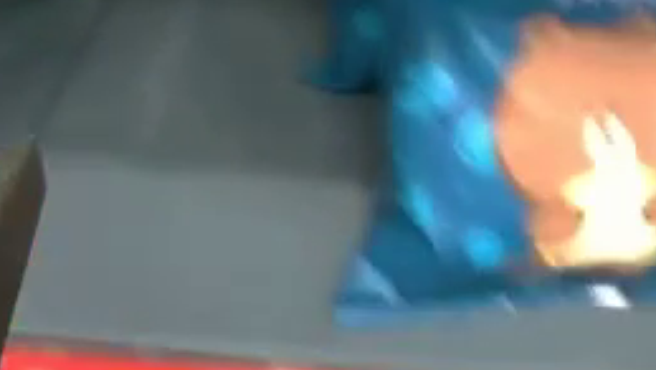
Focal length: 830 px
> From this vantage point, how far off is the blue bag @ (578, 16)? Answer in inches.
12.9 inches
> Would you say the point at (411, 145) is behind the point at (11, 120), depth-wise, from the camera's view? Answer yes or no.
no
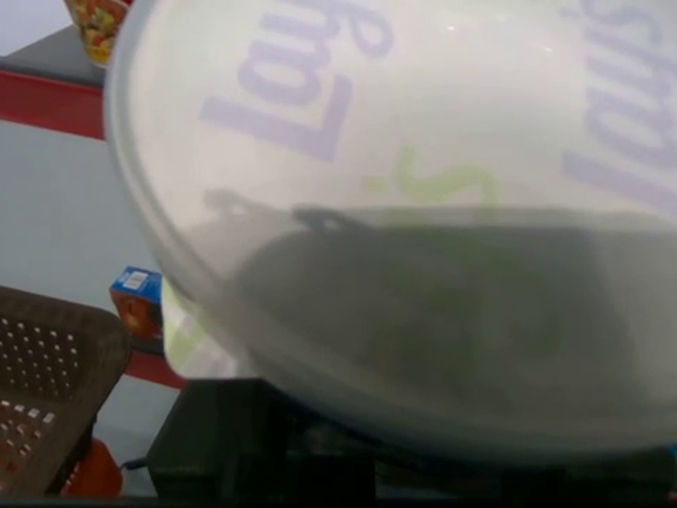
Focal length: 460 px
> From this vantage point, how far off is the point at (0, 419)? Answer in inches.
11.7 inches
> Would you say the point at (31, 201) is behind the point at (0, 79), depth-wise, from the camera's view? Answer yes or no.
yes
